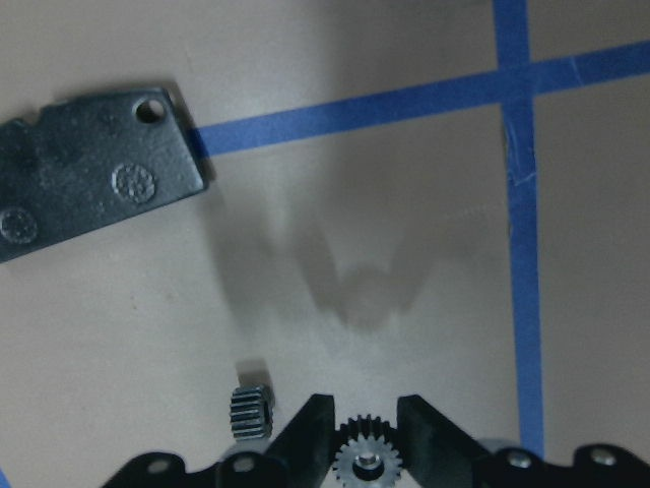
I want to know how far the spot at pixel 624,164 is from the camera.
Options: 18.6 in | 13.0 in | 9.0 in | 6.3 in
6.3 in
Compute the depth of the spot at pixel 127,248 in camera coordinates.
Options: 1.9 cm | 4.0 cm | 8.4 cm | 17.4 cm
17.4 cm
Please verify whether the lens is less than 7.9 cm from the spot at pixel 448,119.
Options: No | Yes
No
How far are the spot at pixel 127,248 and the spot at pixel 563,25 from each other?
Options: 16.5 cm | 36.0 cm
16.5 cm
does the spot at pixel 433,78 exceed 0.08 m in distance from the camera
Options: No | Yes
Yes
